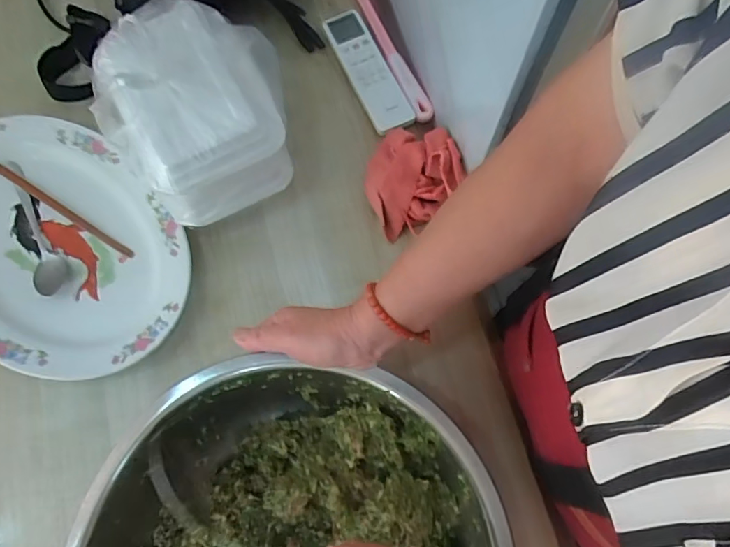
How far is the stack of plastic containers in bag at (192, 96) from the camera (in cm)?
51.7
